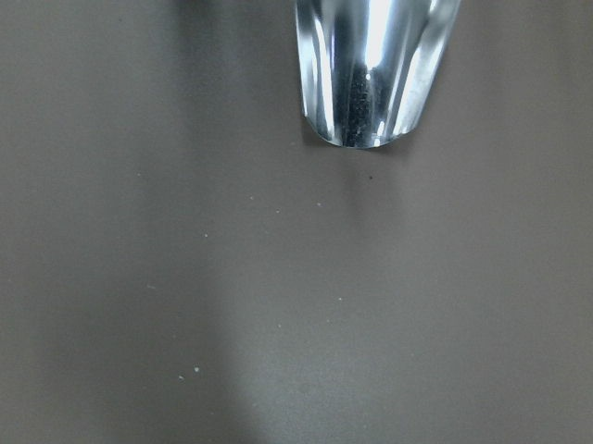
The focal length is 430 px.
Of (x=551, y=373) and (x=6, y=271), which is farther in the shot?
(x=551, y=373)

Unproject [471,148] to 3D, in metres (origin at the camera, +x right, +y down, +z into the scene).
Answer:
(0.115, -0.048, 0.284)

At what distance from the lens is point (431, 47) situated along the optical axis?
0.253 metres

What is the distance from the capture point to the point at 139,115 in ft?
0.885

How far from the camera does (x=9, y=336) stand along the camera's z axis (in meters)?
0.269

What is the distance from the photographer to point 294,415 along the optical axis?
28.2cm

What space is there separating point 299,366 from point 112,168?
175 millimetres

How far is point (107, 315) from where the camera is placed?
27.3 cm

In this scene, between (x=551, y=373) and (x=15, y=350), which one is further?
(x=551, y=373)

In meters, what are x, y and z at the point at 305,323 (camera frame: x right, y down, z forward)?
(0.005, 0.067, 0.280)

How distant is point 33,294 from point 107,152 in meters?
0.101

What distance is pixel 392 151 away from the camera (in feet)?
0.921

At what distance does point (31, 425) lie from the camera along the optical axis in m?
0.271

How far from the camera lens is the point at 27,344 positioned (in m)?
0.270

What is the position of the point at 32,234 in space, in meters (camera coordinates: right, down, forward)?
(-0.166, 0.009, 0.268)

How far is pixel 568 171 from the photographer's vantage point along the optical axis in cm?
28.8

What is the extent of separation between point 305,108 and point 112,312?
17.6 centimetres

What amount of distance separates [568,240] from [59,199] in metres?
0.334

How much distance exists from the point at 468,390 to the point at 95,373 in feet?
0.804

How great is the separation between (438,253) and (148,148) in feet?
0.657
